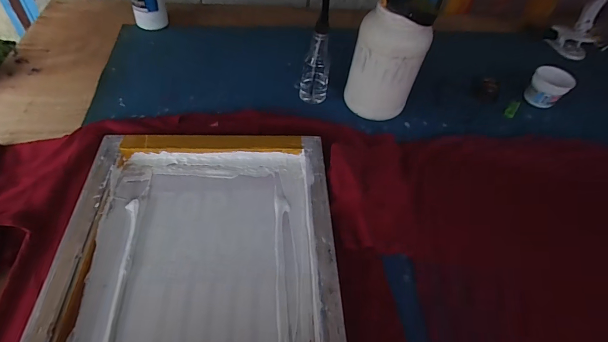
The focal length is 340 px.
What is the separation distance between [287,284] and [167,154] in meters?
0.379

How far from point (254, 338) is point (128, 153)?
45.3cm

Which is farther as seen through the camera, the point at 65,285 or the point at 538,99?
the point at 538,99

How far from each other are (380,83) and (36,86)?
858 millimetres

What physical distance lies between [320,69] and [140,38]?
0.571m

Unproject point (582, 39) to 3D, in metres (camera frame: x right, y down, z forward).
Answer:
(0.870, -0.411, 1.122)

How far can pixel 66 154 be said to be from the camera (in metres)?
0.702

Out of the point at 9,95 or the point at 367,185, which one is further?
the point at 9,95

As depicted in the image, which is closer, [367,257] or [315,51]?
[367,257]

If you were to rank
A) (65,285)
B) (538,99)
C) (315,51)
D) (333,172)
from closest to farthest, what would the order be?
(65,285), (333,172), (315,51), (538,99)

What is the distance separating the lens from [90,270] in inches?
22.16

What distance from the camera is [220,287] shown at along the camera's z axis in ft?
1.839

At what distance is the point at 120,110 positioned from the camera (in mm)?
813

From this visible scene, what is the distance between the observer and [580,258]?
37.87 inches

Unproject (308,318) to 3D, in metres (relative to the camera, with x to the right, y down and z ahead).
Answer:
(0.007, 0.233, 0.545)

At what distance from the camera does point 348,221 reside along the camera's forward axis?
638mm

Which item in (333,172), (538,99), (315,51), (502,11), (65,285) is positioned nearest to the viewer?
(65,285)

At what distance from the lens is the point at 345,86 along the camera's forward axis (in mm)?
873

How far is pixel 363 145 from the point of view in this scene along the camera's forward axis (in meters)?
0.749

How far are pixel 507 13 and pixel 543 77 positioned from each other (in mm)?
528

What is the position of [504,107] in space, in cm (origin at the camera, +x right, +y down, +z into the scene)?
(52.9, -16.9, 93.9)

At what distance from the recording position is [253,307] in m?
0.547

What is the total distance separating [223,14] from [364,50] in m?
0.621
